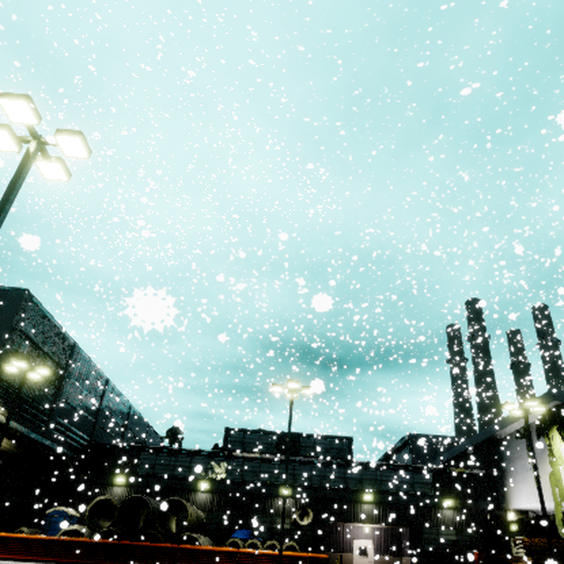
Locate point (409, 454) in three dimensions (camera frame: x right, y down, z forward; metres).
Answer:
(16.21, 22.11, 52.11)

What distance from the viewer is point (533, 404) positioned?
24.4 m

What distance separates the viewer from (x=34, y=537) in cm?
2121

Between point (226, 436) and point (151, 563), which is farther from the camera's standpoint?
point (226, 436)

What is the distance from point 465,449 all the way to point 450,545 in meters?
8.77

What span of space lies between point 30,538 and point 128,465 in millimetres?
10407

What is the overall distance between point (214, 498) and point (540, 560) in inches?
821

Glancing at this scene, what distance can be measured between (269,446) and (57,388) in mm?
17078

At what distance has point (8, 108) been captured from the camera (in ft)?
35.9

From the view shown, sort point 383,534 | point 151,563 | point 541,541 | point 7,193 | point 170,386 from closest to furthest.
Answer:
point 7,193
point 170,386
point 151,563
point 541,541
point 383,534

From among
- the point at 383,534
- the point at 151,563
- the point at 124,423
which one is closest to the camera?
the point at 151,563

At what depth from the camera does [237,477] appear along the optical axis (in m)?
31.2

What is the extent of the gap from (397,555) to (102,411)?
28673 mm

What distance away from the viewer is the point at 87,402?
3830cm

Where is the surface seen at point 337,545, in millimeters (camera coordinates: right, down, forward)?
(4186, 19768, 30258)

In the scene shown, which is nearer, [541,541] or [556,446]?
[541,541]

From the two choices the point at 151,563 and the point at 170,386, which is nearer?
the point at 170,386

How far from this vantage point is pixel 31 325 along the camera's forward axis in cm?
2958

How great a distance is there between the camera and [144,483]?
101 ft

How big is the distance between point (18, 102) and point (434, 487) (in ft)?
109

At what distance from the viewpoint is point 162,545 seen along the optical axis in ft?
68.9

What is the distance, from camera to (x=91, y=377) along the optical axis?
38.6 meters

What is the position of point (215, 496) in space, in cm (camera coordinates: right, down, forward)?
(-476, 1578, 3031)
